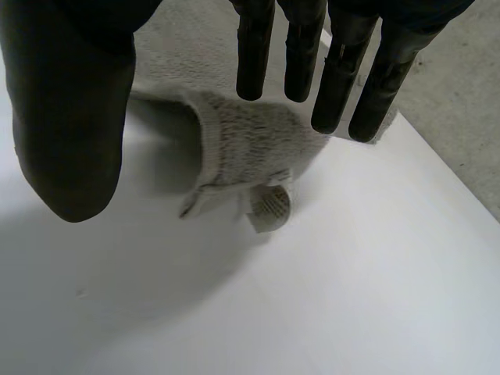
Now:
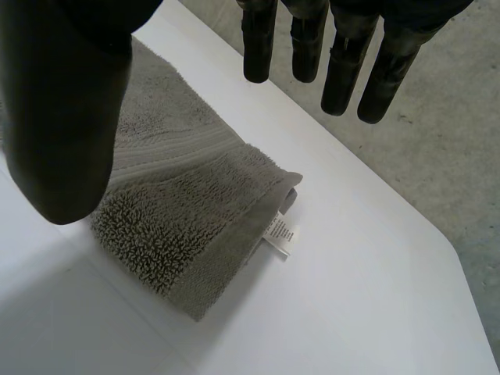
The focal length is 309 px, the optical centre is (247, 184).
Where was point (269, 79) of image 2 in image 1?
hidden
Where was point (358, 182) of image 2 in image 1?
[456, 204]
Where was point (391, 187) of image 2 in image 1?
[490, 214]
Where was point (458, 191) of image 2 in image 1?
out of view
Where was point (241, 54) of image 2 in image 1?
hidden
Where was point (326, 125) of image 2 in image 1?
[425, 136]
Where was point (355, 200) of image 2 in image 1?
[453, 223]
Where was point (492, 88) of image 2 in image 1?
out of view
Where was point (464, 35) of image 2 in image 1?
out of view
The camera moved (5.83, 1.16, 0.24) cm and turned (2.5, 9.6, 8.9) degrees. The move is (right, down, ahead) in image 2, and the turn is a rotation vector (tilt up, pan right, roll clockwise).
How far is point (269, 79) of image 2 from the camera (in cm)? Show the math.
In image 1: hidden, so can't triangulate
Estimated depth ~ 62.8 cm
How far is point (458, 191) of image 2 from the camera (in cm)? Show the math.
In image 1: out of view, so can't triangulate
Estimated depth ~ 55.6 cm
